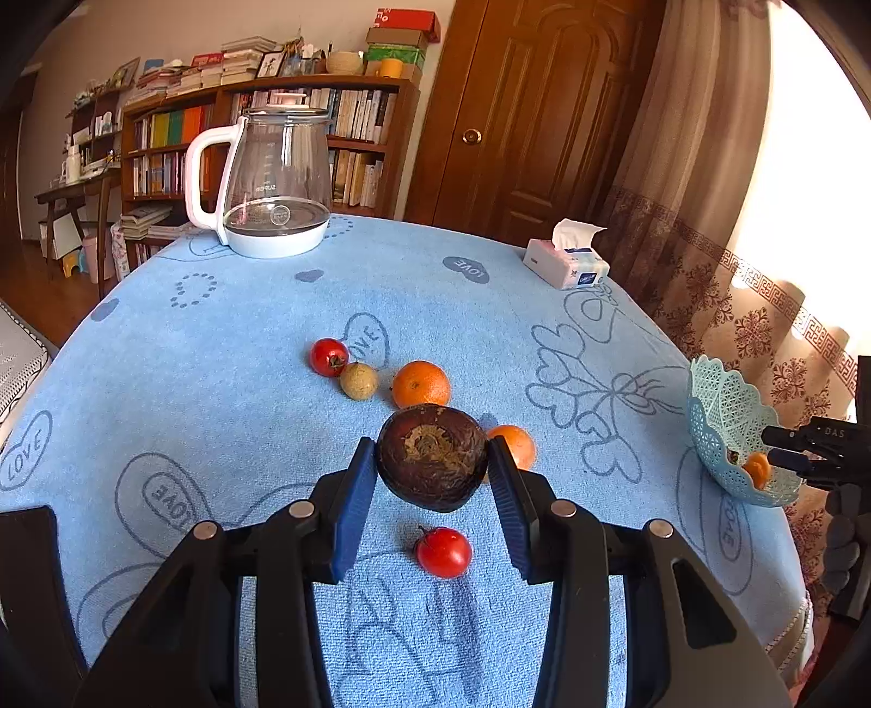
**Would recording the width of the tissue box @ (578, 266) in place of the width of the red tomato @ (442, 551) underestimate or overestimate the true width of the red tomato @ (442, 551)?**
overestimate

**Which of the tissue box @ (578, 266) or the red tomato @ (442, 551) would leave more free room in a box after being packed?**
the red tomato

